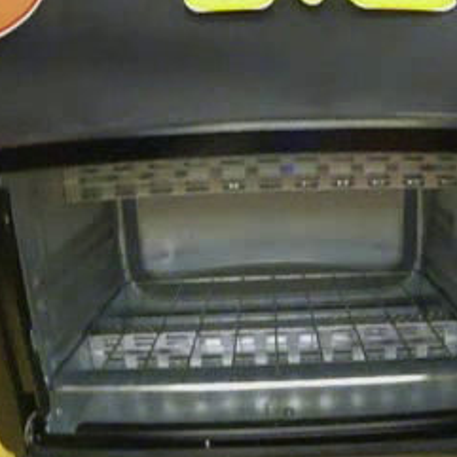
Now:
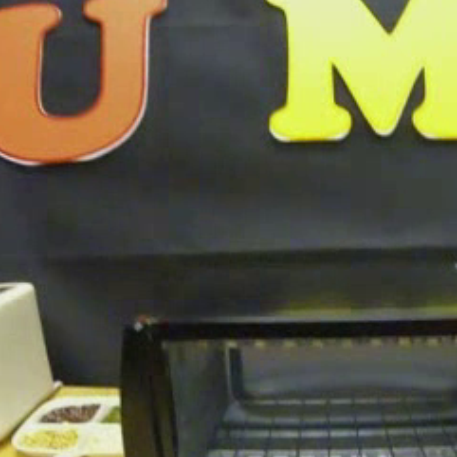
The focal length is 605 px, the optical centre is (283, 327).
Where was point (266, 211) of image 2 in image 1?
[179, 87]
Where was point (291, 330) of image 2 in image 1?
[168, 148]
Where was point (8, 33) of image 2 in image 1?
out of view
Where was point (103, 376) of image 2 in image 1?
hidden
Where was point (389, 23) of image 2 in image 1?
out of view
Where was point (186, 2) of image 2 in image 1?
out of view
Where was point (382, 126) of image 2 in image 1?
out of view
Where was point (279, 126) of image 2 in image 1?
out of view
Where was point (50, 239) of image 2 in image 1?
out of view
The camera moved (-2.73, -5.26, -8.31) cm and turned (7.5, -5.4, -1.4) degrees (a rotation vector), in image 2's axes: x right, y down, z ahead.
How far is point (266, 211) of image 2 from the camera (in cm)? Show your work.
Same point in image 1: (179, 87)
Lens distortion: too large to triangulate
Depth ≈ 74.8 cm
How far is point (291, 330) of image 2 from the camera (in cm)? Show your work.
Same point in image 1: (168, 148)
Lens distortion: too large to triangulate
Depth ≈ 32.0 cm
